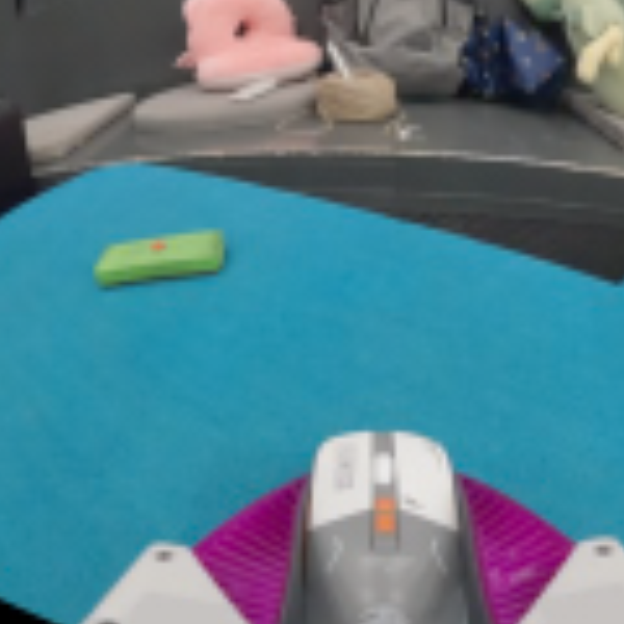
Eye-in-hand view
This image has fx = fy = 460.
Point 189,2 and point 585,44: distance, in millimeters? 886
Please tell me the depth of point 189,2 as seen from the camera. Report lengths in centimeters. 86.0
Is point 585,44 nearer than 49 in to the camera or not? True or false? true
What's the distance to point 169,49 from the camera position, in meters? 1.051
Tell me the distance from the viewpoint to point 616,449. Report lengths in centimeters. 19.8
